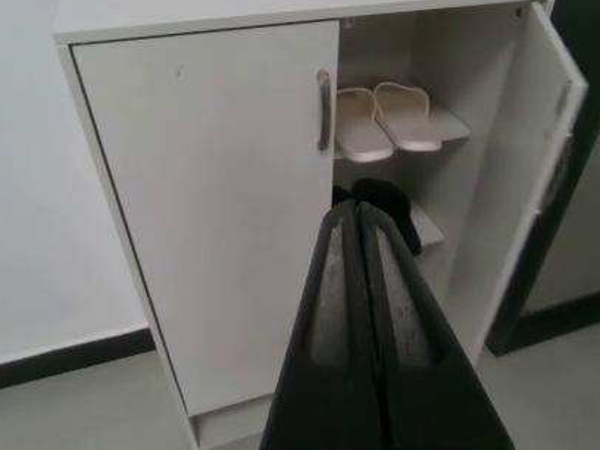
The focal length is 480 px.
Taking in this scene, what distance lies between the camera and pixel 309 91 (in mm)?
495

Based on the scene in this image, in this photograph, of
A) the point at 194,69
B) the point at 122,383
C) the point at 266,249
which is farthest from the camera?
the point at 122,383

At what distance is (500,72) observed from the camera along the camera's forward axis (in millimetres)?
599

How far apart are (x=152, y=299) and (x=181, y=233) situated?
0.101m

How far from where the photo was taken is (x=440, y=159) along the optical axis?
0.787 meters

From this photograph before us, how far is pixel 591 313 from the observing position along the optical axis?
1.049m

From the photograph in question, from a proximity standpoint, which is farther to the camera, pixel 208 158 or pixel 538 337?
pixel 538 337

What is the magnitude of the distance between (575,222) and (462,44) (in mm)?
360

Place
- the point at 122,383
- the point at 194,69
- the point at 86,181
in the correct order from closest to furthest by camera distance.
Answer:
the point at 194,69
the point at 86,181
the point at 122,383

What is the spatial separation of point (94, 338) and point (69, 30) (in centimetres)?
74.8

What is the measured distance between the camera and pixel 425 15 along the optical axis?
744mm

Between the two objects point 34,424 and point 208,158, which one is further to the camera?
point 34,424

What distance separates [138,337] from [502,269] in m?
0.727

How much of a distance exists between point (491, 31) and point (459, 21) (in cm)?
7.7

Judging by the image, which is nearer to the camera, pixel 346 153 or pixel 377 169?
pixel 346 153

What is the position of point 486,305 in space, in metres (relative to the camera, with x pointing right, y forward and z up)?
(0.295, 0.754, -0.128)

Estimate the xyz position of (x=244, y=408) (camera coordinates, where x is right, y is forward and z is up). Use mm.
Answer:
(-106, 921, -352)

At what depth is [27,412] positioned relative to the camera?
939 mm

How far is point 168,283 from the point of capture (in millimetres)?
583

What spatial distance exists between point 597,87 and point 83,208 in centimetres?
79.9

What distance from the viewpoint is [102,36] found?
39.7 cm

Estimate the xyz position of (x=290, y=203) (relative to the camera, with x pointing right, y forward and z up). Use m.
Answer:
(-0.011, 0.575, 0.025)

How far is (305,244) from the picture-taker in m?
0.625
